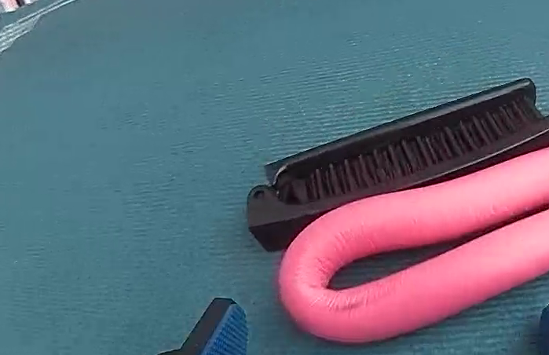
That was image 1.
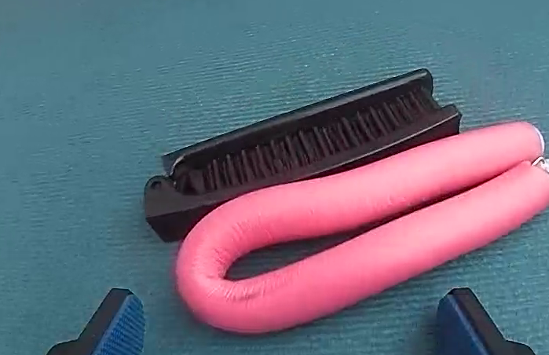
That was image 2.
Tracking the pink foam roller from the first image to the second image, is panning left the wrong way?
no
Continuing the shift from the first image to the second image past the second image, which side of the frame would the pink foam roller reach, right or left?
left
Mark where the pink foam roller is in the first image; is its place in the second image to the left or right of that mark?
left
